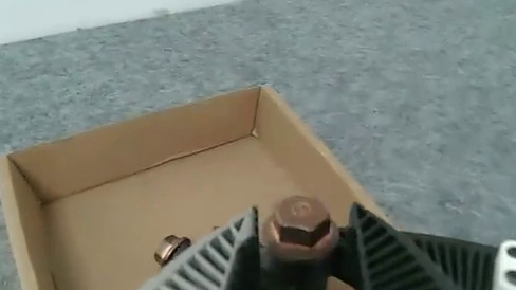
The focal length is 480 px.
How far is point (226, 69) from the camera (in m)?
0.335
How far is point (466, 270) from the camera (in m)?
0.124
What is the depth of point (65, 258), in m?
0.224
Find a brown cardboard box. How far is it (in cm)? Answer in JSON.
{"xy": [91, 200], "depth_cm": 24.7}
